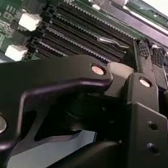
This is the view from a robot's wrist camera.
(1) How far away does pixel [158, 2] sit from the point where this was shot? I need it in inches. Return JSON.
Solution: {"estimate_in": 6.2}
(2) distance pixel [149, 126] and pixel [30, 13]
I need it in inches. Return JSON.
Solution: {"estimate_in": 3.8}
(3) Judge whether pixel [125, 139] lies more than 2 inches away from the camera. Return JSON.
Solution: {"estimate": true}
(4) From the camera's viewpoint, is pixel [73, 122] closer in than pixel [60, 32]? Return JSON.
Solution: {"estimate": true}
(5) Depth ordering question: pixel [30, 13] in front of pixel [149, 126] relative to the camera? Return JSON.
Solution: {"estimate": false}
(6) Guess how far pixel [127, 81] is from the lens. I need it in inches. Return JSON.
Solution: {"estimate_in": 4.7}
